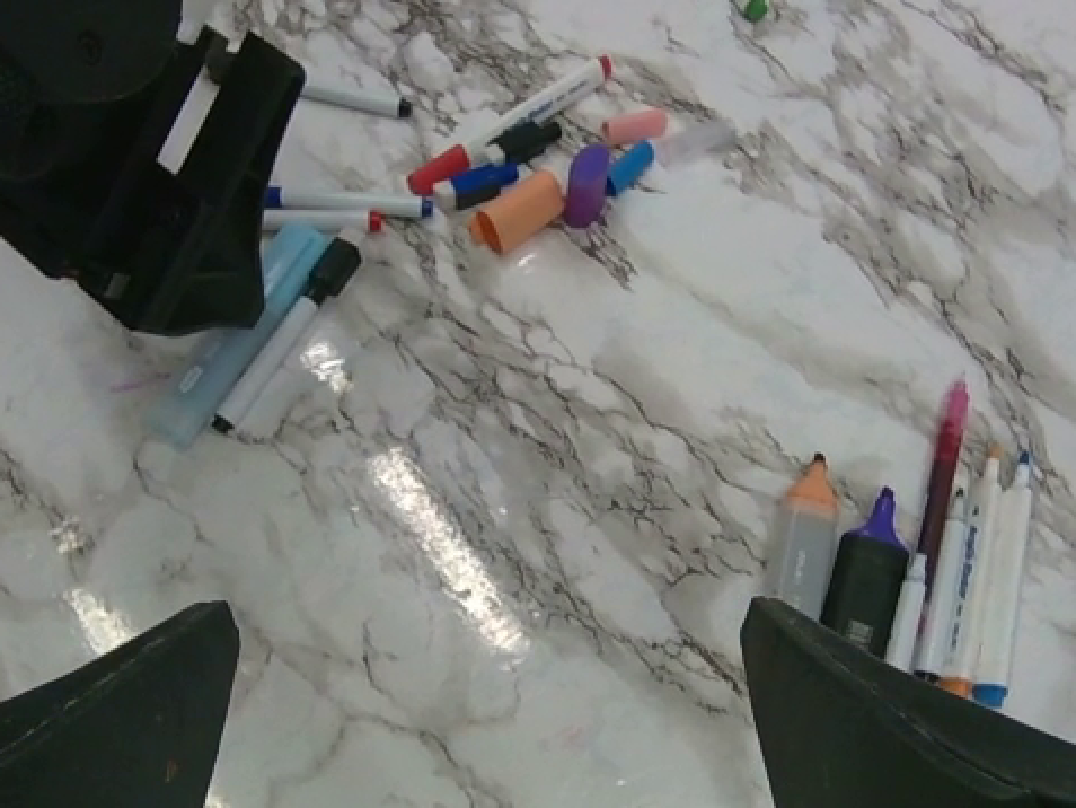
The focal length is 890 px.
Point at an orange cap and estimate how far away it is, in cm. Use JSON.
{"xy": [533, 202], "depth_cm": 40.4}
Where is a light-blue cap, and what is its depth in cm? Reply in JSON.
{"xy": [183, 411], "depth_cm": 37.1}
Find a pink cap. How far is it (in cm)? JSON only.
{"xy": [639, 127], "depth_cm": 43.3}
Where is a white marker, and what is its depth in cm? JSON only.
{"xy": [1000, 630], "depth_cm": 34.7}
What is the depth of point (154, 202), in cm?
28.0
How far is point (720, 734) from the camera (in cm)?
34.2
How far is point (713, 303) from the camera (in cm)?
40.8
